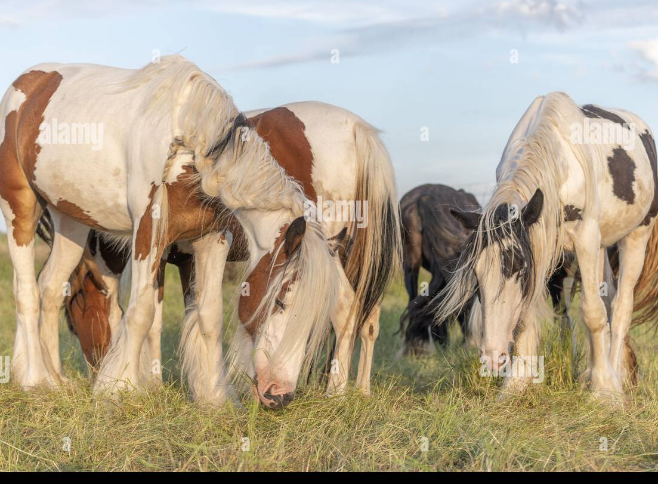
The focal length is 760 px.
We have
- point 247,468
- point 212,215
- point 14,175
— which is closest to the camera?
point 247,468

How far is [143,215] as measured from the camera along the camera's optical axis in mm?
4913

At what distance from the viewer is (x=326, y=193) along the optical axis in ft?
18.0

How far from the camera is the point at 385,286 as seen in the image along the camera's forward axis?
5.70m

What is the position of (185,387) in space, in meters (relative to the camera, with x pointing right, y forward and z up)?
(-1.07, 5.70, -1.08)

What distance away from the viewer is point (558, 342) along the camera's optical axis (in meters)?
5.53

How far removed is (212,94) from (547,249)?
7.89ft

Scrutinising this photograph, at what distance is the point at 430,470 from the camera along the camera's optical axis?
376cm

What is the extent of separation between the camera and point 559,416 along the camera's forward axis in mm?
4740

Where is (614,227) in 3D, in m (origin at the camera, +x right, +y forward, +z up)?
(2.19, 5.84, 0.11)

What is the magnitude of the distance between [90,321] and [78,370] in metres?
0.47

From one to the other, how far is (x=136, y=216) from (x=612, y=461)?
319cm

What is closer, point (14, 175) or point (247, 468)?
point (247, 468)

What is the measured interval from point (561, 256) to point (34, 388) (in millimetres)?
3983

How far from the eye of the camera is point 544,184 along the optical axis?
5.12 metres

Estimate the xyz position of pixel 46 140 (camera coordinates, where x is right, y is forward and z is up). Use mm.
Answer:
(-2065, 5595, 741)

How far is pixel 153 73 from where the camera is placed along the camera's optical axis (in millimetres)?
5348

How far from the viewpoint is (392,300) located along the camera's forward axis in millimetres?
12361

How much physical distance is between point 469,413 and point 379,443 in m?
0.81

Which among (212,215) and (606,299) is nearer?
(212,215)

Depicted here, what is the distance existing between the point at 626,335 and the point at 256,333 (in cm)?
335

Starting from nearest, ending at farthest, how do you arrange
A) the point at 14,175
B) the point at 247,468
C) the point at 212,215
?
1. the point at 247,468
2. the point at 212,215
3. the point at 14,175

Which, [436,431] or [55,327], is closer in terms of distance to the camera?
[436,431]
